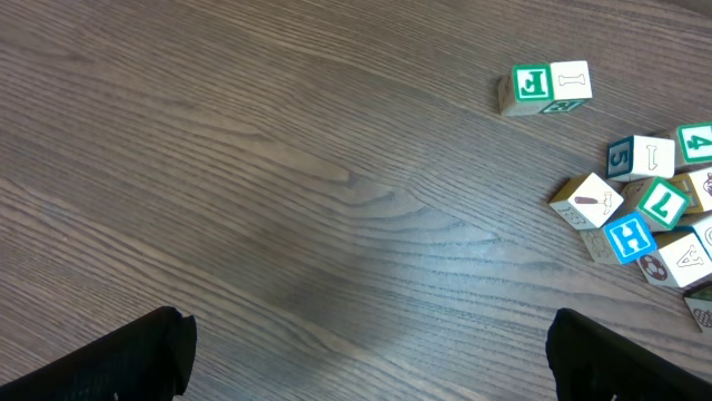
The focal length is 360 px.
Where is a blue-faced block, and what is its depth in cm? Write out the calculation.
Position in the image: (629, 234)
Edges: (620, 218), (639, 256)
Size in the image = √((639 - 620)² + (256 - 218)²) = 42 px
Actual size ≈ 3.0 cm
Depth = focal length × actual size / size in the image = 360 × 3.0 / 42 = 25.7 cm
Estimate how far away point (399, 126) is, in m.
0.307
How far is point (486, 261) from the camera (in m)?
0.290
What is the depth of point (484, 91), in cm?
31.0
